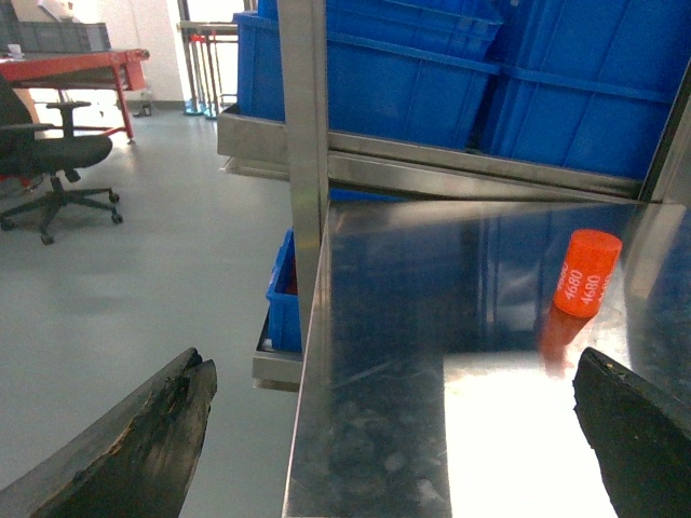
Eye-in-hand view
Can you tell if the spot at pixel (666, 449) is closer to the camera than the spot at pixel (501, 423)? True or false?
true

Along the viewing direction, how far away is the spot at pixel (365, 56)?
0.769 m

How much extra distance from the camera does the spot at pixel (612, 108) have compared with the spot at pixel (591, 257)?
0.325 m

